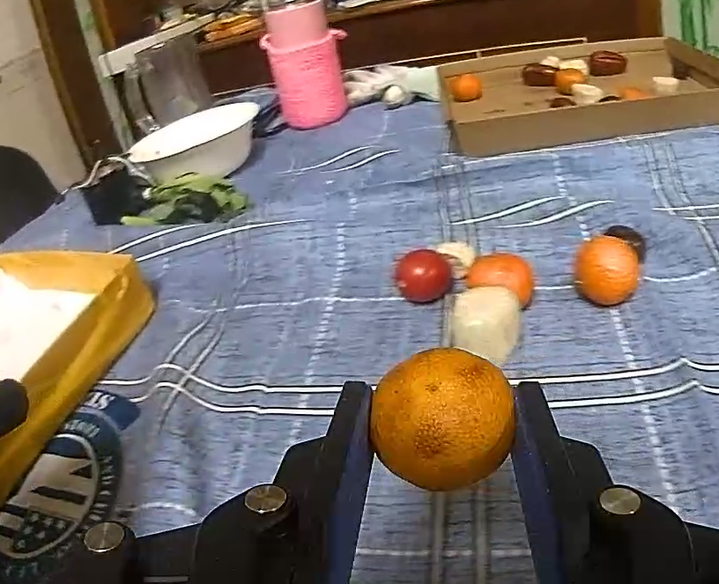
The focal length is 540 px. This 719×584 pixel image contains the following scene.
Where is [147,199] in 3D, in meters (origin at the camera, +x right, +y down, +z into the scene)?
(-0.220, -0.091, 0.522)

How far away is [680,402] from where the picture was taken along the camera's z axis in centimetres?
19.6

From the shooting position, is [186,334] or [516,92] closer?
[186,334]

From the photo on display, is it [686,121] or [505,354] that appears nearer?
[505,354]

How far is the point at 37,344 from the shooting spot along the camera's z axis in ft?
1.196

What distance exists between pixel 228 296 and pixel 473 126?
0.237 m

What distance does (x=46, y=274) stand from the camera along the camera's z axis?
1.350 ft

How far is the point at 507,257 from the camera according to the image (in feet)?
0.885

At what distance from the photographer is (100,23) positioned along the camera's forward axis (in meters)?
1.139

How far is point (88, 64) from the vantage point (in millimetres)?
1366

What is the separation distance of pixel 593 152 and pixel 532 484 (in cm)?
33.1

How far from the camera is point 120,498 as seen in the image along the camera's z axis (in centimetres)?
23.3

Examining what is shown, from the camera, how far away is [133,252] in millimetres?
432

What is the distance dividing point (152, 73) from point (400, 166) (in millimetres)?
372

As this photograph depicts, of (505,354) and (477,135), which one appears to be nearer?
(505,354)

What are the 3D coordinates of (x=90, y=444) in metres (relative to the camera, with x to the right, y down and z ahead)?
(-0.152, 0.085, 0.268)

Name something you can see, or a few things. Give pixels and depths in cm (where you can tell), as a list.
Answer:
- dark fruit (633, 240)
- red fruit (424, 274): 29.1 cm
- pale chunk (485, 322): 23.4 cm
- orange (441, 430): 10.5 cm
- brown cardboard tray (615, 129): 41.0 cm

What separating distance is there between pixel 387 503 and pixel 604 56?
55.1 centimetres
